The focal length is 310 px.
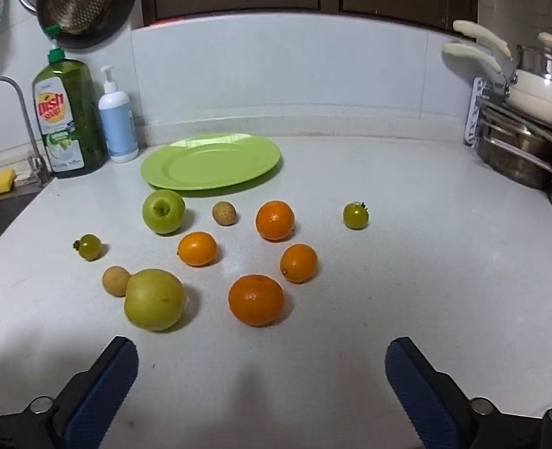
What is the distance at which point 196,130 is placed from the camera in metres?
0.599

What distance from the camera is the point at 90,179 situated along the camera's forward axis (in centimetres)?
49.0

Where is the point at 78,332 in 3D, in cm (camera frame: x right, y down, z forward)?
(-17.4, 9.3, 22.5)

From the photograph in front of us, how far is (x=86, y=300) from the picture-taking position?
0.843 feet

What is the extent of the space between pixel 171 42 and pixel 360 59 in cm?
36.6

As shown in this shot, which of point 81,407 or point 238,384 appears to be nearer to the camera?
point 81,407

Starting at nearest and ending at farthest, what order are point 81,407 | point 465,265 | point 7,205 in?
point 81,407, point 465,265, point 7,205

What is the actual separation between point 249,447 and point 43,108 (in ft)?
1.939

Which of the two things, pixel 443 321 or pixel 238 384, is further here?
pixel 443 321

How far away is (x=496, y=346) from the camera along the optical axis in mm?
208

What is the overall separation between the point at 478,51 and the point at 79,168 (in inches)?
32.01

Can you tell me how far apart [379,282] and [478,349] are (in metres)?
0.114

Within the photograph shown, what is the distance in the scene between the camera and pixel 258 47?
52.9 centimetres

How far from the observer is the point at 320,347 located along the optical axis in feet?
0.733

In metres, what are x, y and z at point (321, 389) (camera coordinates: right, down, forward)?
(0.033, 0.113, 0.193)

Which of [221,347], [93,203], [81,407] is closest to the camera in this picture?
[81,407]

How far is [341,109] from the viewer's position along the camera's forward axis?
60.7cm

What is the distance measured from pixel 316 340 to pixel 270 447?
9.2cm

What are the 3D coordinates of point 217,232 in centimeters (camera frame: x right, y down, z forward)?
(-6.6, 0.8, 34.8)

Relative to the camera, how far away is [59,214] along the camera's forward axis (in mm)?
393

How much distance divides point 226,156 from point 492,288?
0.439m

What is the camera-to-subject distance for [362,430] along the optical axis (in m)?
0.166

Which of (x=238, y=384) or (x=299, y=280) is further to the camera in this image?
(x=299, y=280)
